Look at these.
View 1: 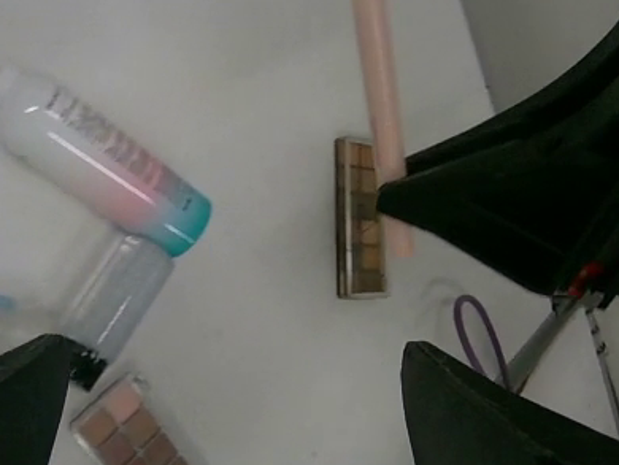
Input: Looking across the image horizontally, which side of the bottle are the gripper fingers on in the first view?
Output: Right.
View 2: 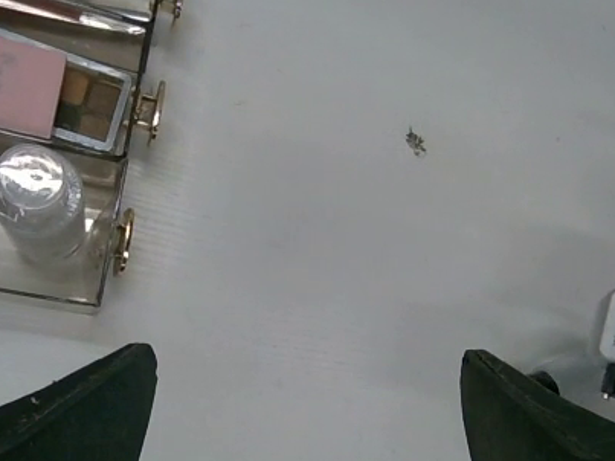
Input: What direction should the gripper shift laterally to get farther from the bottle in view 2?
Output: Right.
